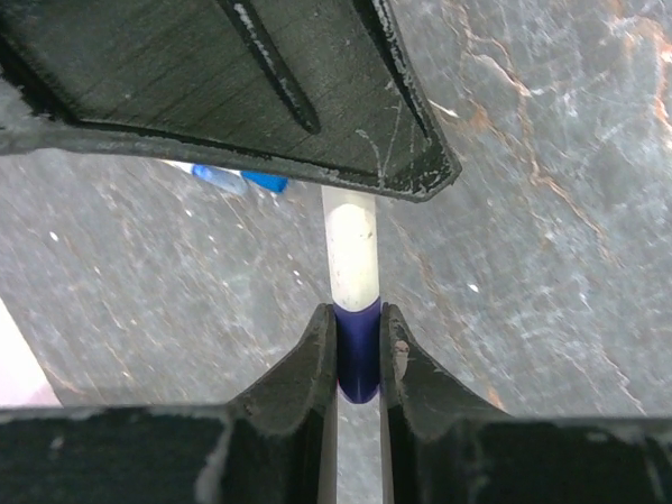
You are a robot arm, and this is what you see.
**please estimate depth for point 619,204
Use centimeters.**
25.0 centimeters.

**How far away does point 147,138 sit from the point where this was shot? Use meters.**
0.081 meters.

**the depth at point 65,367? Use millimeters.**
574 millimeters.

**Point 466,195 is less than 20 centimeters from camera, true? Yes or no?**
No.

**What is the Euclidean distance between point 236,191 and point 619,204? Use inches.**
9.7 inches.

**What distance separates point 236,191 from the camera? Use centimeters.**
35.2 centimeters.

